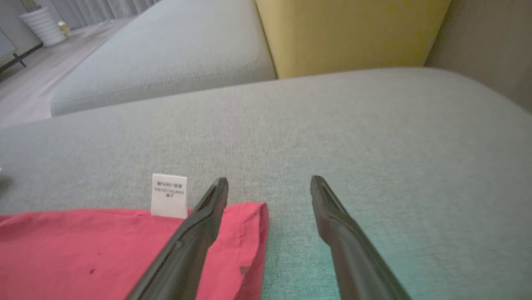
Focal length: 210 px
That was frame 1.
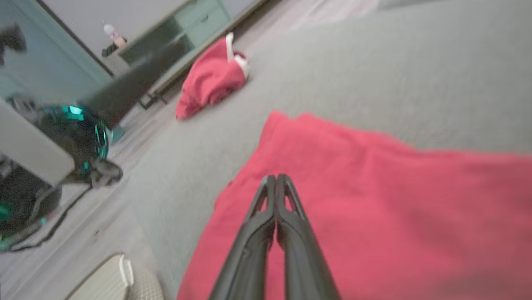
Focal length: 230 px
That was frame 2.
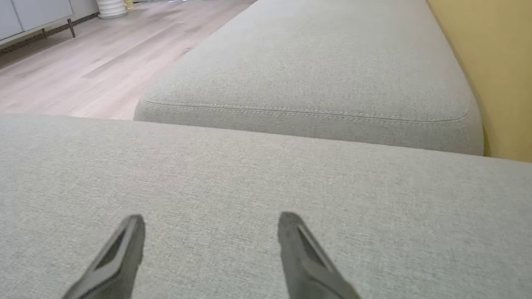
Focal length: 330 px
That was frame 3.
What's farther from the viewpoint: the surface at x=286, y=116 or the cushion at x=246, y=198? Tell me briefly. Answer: the surface at x=286, y=116
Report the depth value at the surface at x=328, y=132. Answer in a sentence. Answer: The camera is 51.4 centimetres from the surface at x=328, y=132.
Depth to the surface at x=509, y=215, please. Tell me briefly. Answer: About 25.4 centimetres from the camera.
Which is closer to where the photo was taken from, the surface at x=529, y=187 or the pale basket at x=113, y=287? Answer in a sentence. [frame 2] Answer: That would be the surface at x=529, y=187.
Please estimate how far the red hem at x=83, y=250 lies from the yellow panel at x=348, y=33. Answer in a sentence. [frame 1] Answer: That's roughly 46.0 centimetres.
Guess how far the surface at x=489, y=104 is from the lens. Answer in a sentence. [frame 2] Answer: I'd say 14.8 centimetres.
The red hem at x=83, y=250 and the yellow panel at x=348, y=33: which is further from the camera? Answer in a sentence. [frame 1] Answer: The yellow panel is more distant.
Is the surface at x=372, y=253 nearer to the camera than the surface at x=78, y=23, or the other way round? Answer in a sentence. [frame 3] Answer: The surface at x=372, y=253 is closer to the camera.
